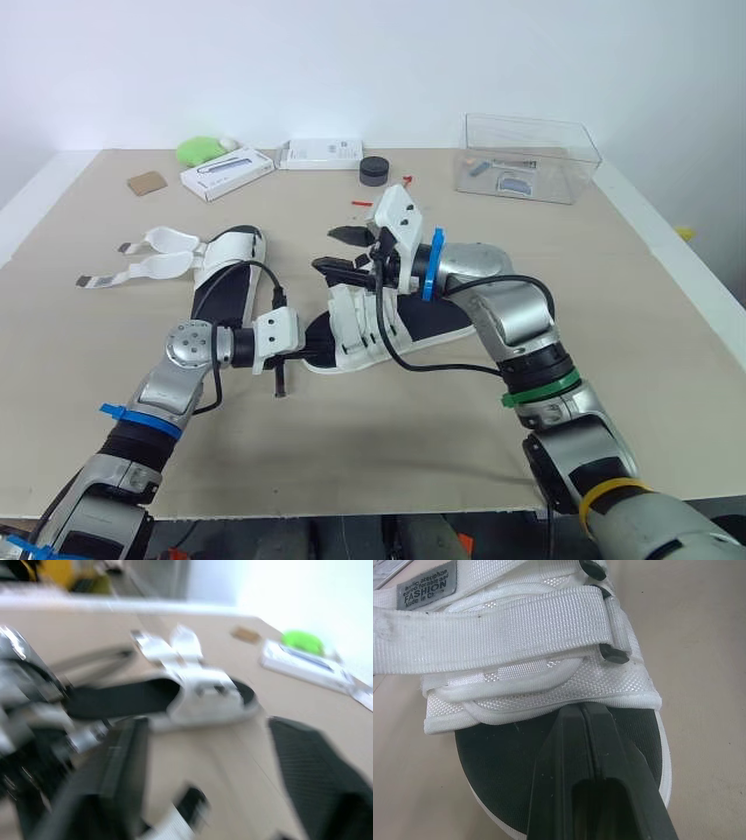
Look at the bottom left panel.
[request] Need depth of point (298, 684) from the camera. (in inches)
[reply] 18
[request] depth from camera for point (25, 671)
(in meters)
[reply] 0.17
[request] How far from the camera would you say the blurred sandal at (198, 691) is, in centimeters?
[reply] 26
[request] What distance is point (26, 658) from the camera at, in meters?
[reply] 0.17
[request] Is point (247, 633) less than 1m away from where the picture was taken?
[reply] Yes.
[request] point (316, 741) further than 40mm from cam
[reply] Yes.
